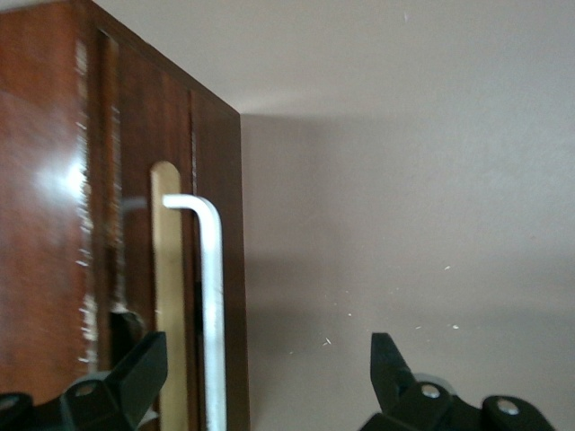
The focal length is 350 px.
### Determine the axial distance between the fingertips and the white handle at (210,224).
In the pointing direction, the distance still to close between the jaws and the white handle at (210,224) is 43 millimeters.

